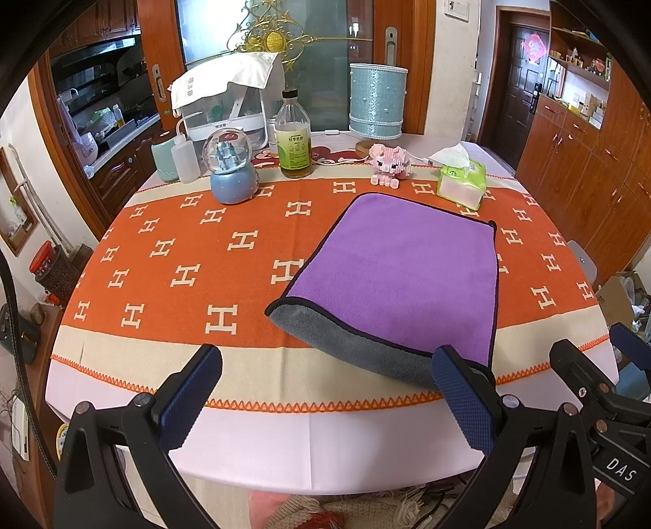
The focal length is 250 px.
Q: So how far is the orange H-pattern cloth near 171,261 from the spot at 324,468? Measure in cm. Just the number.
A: 39.7
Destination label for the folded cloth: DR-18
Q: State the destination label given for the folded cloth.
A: DR-18
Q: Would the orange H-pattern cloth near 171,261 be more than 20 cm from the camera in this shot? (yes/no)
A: yes
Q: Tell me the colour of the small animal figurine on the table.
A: The small animal figurine is pink.
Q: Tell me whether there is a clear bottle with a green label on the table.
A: Yes, a clear bottle with a green label and a dark cap stands near the back of the table.
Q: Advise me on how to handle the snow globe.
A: Grip it gently by its solid base and keep it upright, since the clear dome may be fragile.
